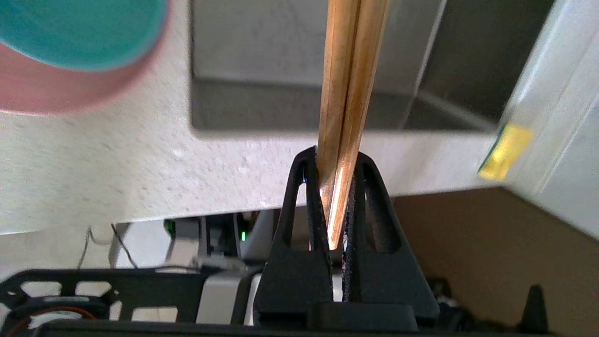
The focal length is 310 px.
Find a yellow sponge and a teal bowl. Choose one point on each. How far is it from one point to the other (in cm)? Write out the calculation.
Yellow sponge: at (505, 152), depth ≈ 54.0 cm
Teal bowl: at (79, 28), depth ≈ 22.7 cm
Offset in the image plane ≈ 53.4 cm
Depth offset = 54.0 - 22.7 = 31.3 cm
Total distance = sqrt(offset in the image plane^2 + depth offset^2) = sqrt(53.4^2 + 31.3^2) = 61.9 cm
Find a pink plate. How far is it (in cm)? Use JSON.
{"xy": [41, 91], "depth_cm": 24.1}
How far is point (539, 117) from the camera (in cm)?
56.0
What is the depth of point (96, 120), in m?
0.278
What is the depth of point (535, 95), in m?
0.541
